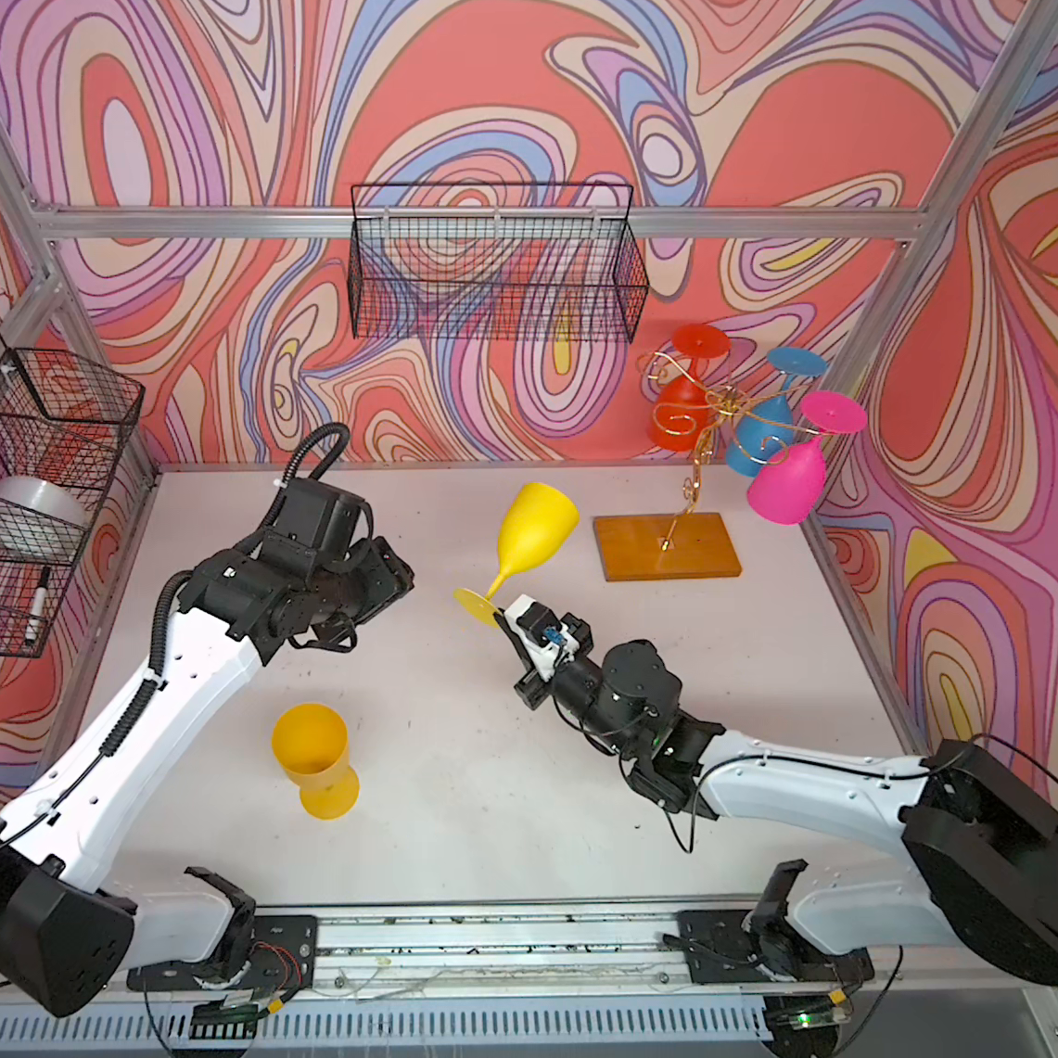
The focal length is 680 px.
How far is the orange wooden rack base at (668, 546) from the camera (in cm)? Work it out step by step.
Edges: (599, 550), (737, 542)
Physical size ≈ 22.6 cm
Size in the image = √((737 - 599)² + (550 - 542)²) = 138 px
Distance = focal length × physical size / size in the image = 680 × 22.6 / 138 = 111.4 cm
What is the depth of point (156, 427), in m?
1.199
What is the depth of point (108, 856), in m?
0.425
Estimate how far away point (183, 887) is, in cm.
59.5
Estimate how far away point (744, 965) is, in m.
0.736
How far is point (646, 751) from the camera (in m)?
0.639
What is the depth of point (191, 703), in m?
0.458
